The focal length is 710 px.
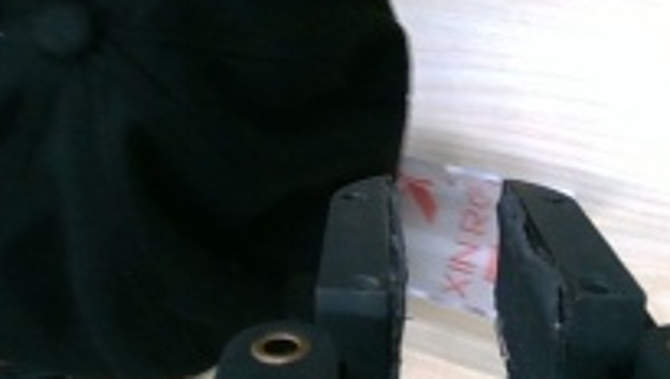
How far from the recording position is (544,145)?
0.396 metres

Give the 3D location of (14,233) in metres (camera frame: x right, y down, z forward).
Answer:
(-0.094, 0.013, 0.216)

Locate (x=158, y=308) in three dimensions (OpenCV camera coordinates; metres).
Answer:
(-0.057, 0.039, 0.235)

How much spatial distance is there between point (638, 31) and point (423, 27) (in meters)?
0.127

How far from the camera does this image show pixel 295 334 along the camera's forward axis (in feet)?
0.245

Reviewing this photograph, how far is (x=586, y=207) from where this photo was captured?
38.0 cm

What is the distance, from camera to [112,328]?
0.231 metres

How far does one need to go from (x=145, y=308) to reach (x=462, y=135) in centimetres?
24.0

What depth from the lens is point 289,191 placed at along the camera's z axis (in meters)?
0.251

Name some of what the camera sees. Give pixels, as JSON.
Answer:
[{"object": "top button", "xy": [63, 31]}]

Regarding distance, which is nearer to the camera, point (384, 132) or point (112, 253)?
point (112, 253)

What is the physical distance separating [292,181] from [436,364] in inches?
7.40

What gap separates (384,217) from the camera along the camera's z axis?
3.73 inches

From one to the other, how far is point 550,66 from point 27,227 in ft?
0.978

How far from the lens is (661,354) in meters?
0.068

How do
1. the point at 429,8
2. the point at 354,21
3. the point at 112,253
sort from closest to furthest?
the point at 112,253 → the point at 354,21 → the point at 429,8

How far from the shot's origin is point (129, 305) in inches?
9.04
